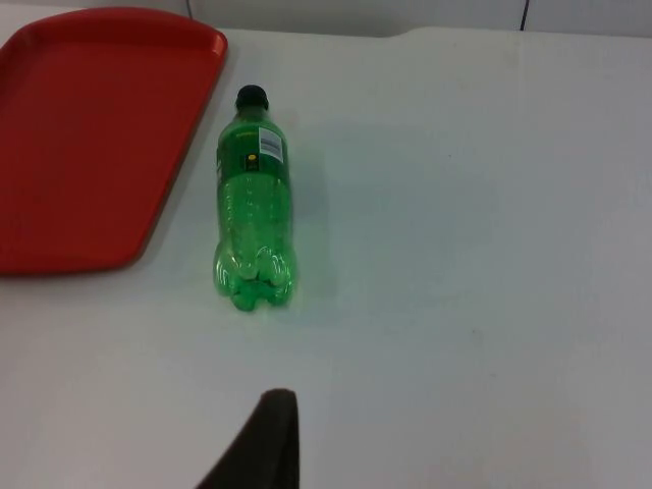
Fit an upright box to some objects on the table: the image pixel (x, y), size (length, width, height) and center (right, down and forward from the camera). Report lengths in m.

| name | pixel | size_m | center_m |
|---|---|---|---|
| green plastic bottle | [255, 257] | [0.232, 0.061, 0.061] | [-0.058, -0.055, 0.528] |

